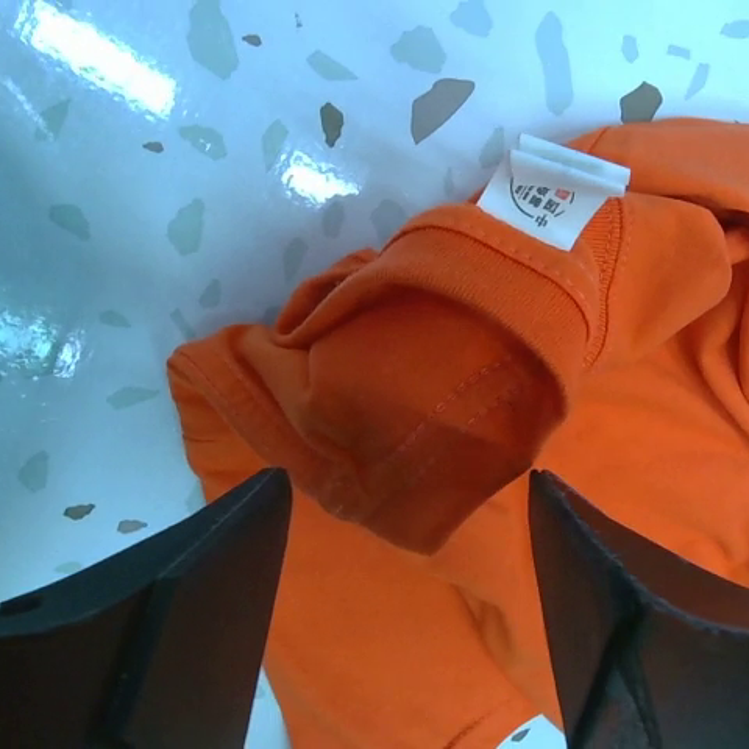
what sideways move puts the gripper in line with the orange cloth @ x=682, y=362? (Unit: cm) Answer in a sentence.
The sideways correction needed to align the end effector with the orange cloth is 10.9cm right.

Find the depth of the orange cloth. (Unit: cm) Tell me briefly.
Measured from the camera, the orange cloth is 25.2cm away.

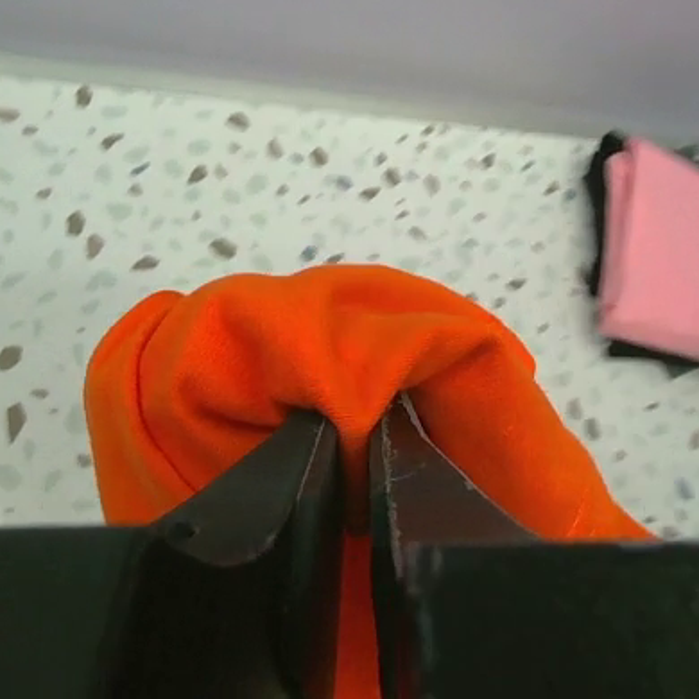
what sideways move puts the gripper in line with the orange cloth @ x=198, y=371? (Unit: cm) Answer in a sentence.
The sideways correction needed to align the end effector with the orange cloth is 2.7cm left.

Find the depth of the orange cloth. (Unit: cm) Tell me briefly.
Measured from the camera, the orange cloth is 12.2cm away.

